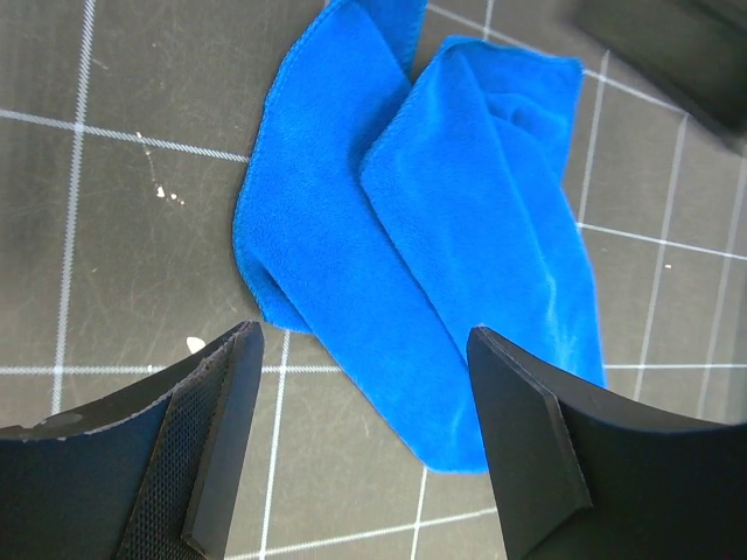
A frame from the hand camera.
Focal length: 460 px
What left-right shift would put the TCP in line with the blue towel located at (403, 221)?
right by 0.020 metres
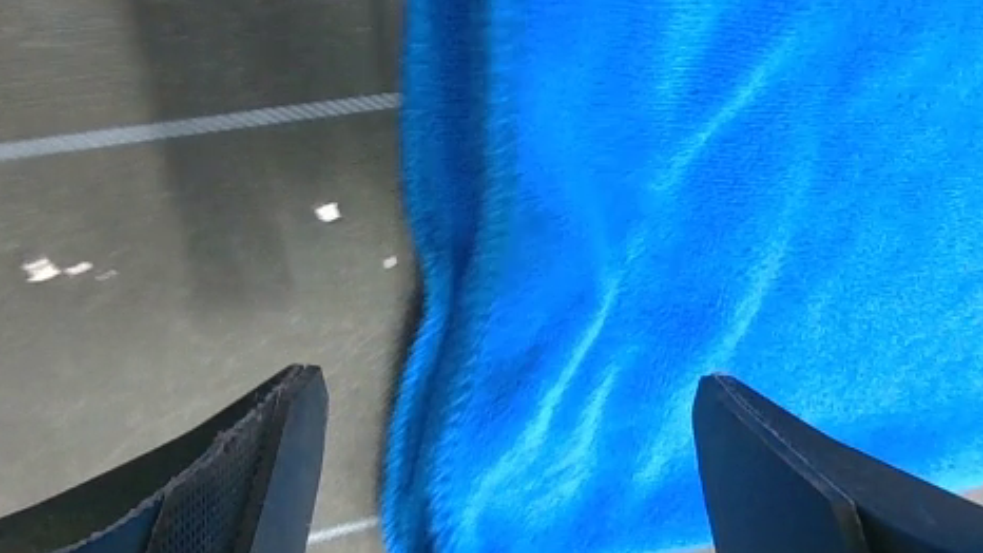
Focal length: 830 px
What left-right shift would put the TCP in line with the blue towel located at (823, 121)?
right by 0.065 metres
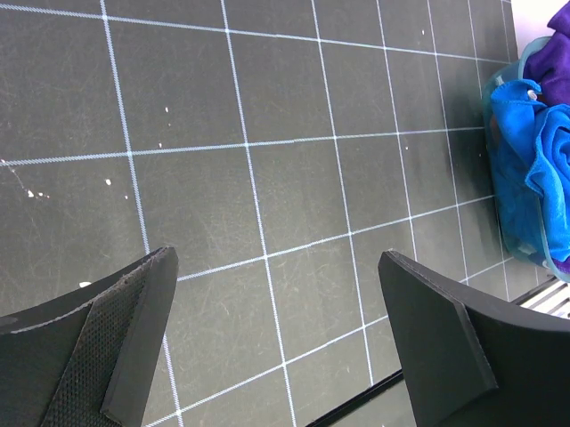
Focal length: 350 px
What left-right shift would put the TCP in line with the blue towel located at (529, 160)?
right by 0.319 metres
